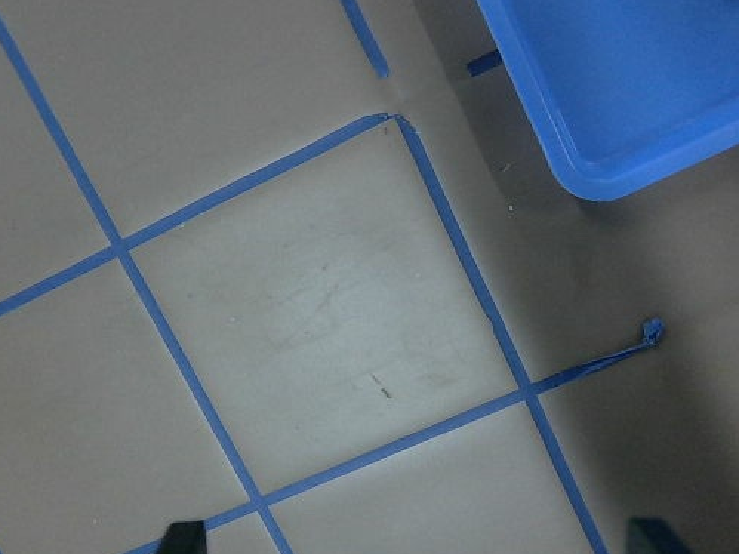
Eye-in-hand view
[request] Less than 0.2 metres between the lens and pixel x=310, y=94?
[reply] no
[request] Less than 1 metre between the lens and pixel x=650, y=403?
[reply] yes
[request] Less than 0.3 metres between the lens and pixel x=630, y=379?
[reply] no
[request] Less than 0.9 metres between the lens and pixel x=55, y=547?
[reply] yes
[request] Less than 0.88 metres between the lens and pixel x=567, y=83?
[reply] yes
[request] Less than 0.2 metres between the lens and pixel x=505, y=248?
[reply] no
